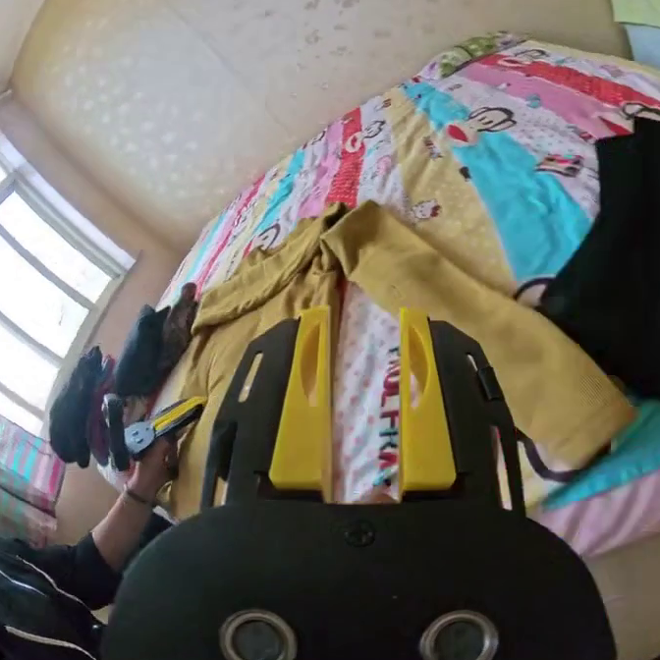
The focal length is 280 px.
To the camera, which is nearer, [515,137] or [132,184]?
[515,137]

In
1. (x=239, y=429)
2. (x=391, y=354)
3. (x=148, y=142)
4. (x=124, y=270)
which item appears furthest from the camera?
(x=124, y=270)

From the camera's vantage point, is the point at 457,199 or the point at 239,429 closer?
the point at 239,429

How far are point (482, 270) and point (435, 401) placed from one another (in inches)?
10.61

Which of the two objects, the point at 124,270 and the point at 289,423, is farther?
the point at 124,270

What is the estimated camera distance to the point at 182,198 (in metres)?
1.717

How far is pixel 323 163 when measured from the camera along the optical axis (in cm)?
96.9

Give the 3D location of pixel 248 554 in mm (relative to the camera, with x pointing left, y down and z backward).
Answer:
(17, 43, -43)

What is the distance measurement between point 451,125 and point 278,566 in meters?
0.787

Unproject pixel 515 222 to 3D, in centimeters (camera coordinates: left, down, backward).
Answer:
(-23.3, -13.6, -28.4)

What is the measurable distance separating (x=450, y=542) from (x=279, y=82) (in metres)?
1.718

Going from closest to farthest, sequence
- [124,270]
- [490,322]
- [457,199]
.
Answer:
[490,322], [457,199], [124,270]

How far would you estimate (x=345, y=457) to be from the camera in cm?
26.2

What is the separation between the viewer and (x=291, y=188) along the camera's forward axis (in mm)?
1000

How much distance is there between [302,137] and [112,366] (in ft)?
4.818

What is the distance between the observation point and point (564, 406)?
0.437ft

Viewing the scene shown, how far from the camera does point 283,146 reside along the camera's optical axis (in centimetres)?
140.0

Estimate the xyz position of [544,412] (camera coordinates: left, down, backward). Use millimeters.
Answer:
(-143, 57, -147)

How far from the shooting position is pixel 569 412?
0.128 m

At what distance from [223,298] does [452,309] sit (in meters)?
0.616

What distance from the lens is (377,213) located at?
17.28 inches

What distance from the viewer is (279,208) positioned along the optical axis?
0.917m

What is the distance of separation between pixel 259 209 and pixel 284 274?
676 millimetres
